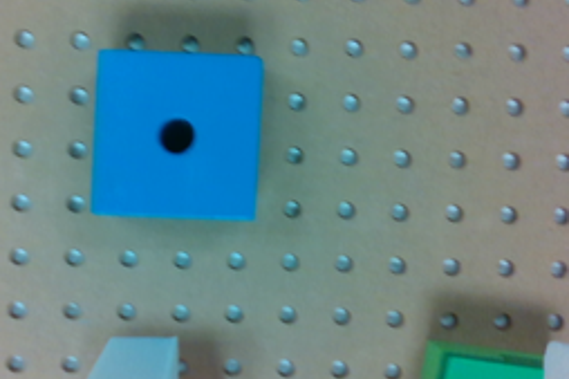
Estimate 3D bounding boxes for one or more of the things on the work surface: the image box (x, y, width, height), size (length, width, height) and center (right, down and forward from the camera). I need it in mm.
- blue square block: [92, 49, 170, 171]; [69, 69, 30]; [-47, -24, 302] mm

